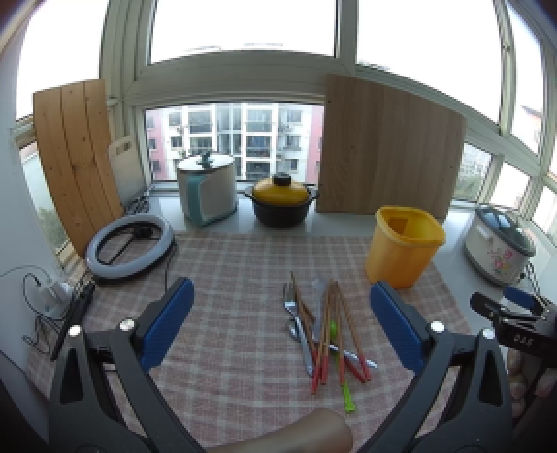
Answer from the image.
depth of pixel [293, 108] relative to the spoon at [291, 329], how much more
That's about 11.7 inches.
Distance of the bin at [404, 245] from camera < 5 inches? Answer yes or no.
No.
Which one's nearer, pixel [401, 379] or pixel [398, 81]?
That's pixel [401, 379].
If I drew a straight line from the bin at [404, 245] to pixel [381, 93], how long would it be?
It comes to 17.6 inches.
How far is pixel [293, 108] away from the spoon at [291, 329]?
Roughly 23.9 inches in a straight line.
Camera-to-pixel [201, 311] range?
The camera is 13.2 inches from pixel [201, 311].
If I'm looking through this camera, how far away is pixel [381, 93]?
It's roughly 19.0 inches from the lens.
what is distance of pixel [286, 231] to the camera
About 21.7 inches from the camera.
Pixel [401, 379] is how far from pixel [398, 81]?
It comes to 31.1 inches.
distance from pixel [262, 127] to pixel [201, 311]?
I get 22.1 inches.
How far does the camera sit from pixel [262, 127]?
That's 25.5 inches.
